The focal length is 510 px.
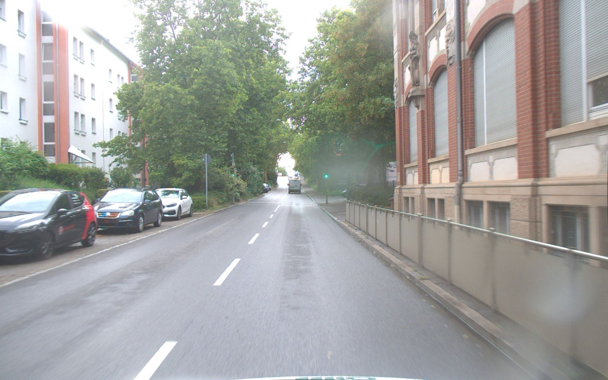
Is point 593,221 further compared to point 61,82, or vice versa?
point 61,82

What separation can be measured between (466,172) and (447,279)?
21.7ft

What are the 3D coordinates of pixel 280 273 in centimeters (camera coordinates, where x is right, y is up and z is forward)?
(-51, -148, 921)

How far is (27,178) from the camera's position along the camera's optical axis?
2734 cm

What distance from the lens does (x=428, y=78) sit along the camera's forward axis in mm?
17620

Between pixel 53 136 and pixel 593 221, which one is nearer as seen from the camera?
pixel 593 221

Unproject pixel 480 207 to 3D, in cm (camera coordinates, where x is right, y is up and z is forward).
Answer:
(434, -49, 1294)

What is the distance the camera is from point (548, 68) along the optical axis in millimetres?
9339

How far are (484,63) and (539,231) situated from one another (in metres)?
5.30

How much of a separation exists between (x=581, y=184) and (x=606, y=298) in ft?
16.2

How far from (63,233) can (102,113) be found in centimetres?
3453

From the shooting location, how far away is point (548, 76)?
9.33 m

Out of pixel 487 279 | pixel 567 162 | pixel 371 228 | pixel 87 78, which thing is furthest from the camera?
pixel 87 78

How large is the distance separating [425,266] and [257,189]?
54743 millimetres

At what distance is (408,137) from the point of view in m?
21.3

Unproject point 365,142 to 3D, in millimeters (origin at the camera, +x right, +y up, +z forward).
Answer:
(4165, 3136, 37433)

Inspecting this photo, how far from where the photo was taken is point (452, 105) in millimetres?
14534

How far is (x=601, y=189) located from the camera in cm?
763

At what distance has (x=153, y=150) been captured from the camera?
108ft

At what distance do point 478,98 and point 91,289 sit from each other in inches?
412

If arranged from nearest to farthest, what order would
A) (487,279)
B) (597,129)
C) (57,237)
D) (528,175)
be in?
(487,279), (597,129), (528,175), (57,237)

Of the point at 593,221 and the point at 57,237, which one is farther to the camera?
the point at 57,237

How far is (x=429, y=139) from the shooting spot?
17.6 metres
